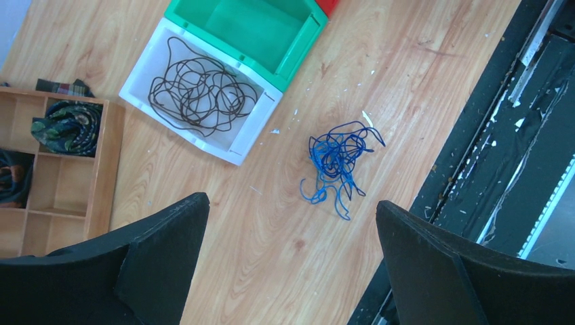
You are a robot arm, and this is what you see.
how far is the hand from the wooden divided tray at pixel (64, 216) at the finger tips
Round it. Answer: 17 inches in a straight line.
